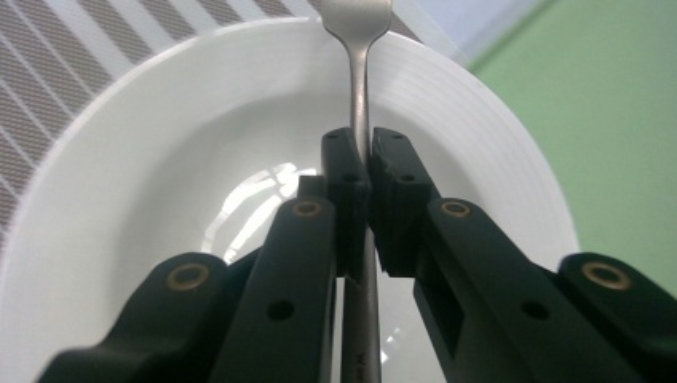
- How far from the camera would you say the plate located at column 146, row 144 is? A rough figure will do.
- 13 centimeters.
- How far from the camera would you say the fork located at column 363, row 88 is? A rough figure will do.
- 11 centimeters.
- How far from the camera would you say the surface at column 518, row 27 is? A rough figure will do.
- 20 centimeters.
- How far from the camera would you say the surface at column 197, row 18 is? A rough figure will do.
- 17 centimeters.
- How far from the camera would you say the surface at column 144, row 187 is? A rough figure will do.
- 13 centimeters.
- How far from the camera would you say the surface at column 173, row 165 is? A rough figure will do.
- 14 centimeters.
